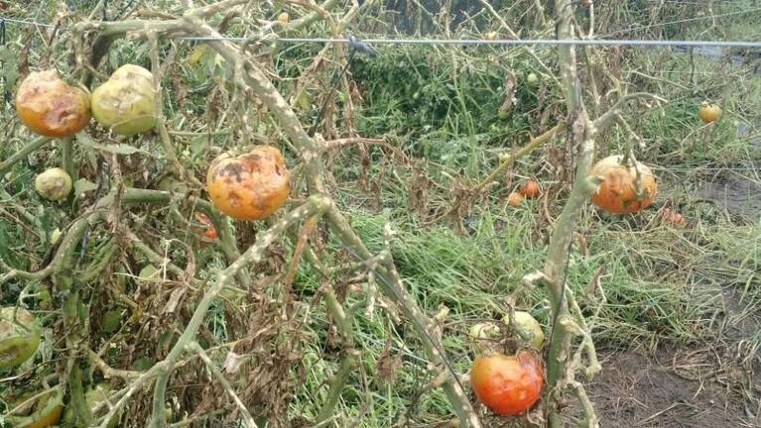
1. Determine whether the ripe orange tomato located at (249, 183) is wider than 0.04 m.
Yes.
2. To grasp the unripe green tomato located at (126, 101), what opening width is needed? Use meters.
0.059 m.
3. How much is the width of the red tomato located at (508, 381)? Use meters.
0.069 m.
4. Depth of the ripe orange tomato located at (249, 183) from the viewer? Use meters.
0.986 m.
5. How far away does the unripe green tomato located at (126, 101) sit from the point where this was shot? Use meters.
1.049 m.
